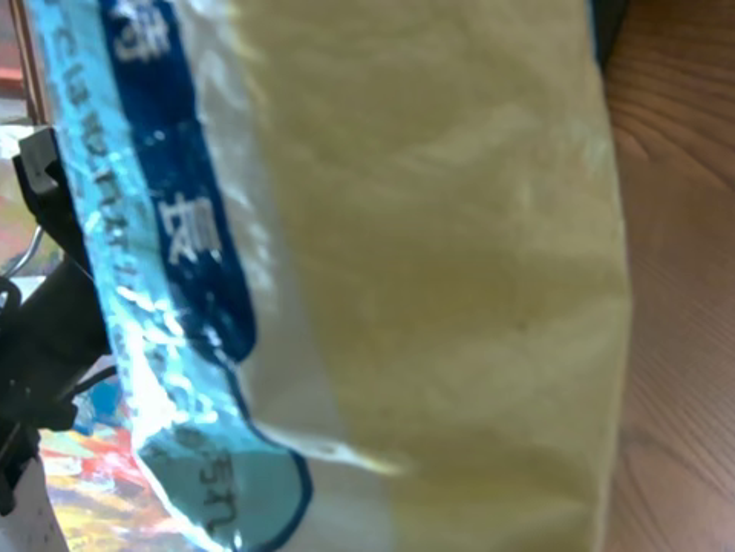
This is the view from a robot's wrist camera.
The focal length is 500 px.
Q: Check the photo: how much farther is the point at <52, 451> than the point at <660, 36> in cm?
A: 67.6
Q: Roughly how far is the point at <52, 451> from the point at <725, 434> in the actual scene in cm?
A: 117.1
Q: Determine whether the point at <725, 434> is located at a distance greater than 20 centimeters from the camera. Answer yes or no.
A: yes
Q: distance from the point at <714, 201> to the point at <699, 91> in cm?
A: 7.8
Q: How far is the point at <714, 201> from where the picture was taken in cm?
A: 32.1
